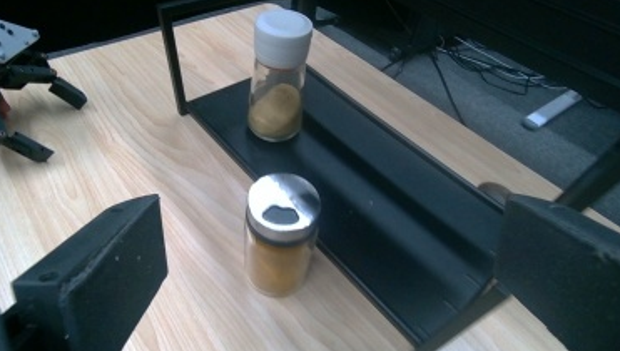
Find the distance between the white-capped jar at column 278, row 74 and the camera. I need it in meters.
Answer: 0.375 metres
How far does point column 351, row 234 lie from the point of view of this shot? I need it in meters.
Answer: 0.365 metres
How much distance lies between the silver shaker lid at column 283, row 196 and point column 493, row 174, point to point? I need it in meters.
Answer: 0.325 metres
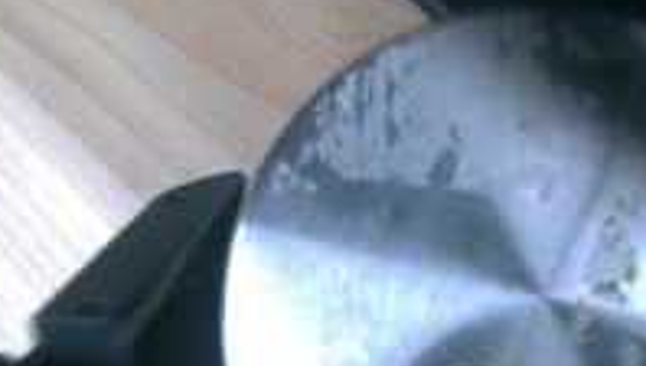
Find the distance between point column 246, row 357 and the camera. I need it in meters.
Answer: 0.078 metres
How far does point column 44, row 4 lie from the point of view of this shot? I need it in meters.
Answer: 0.237 metres
How much distance lies between the round shiny metal lid at column 549, row 295 and point column 246, row 357, point to point? I need it in meters.
Answer: 0.033 metres
